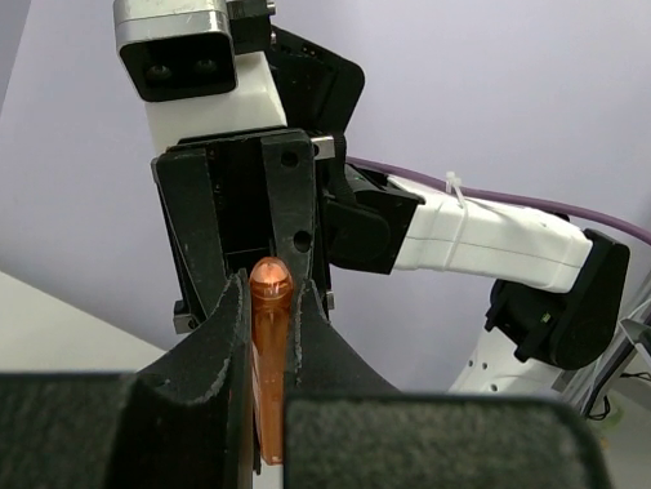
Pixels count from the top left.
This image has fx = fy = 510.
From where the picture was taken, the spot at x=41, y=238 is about 32.6 in away.
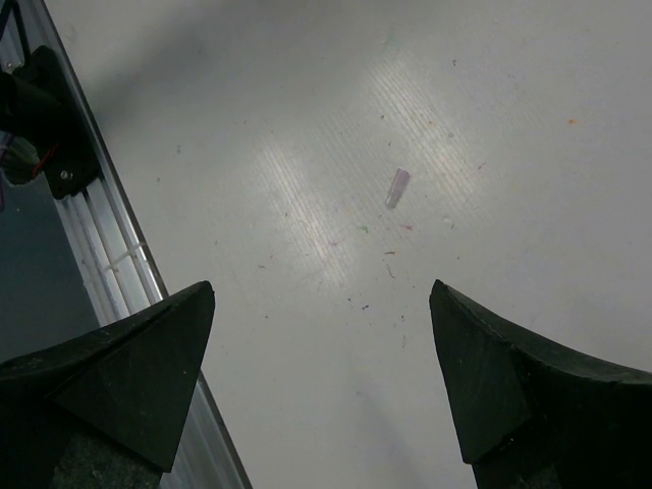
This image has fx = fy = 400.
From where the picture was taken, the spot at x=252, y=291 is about 15.4 in away.
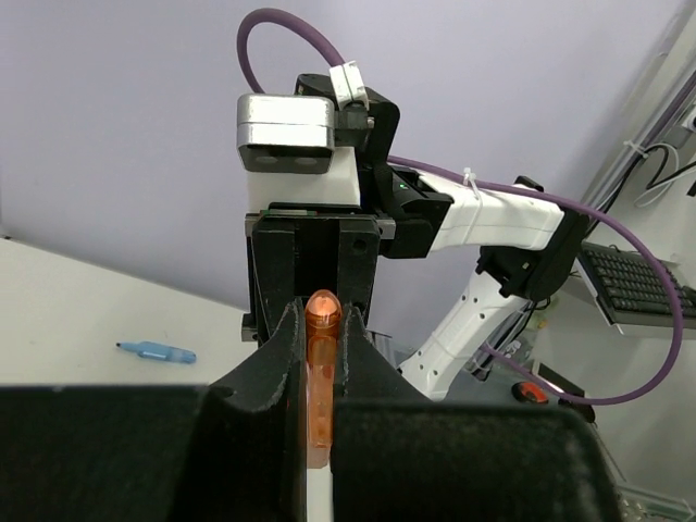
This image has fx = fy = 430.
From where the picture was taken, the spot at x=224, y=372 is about 27.2 in away.
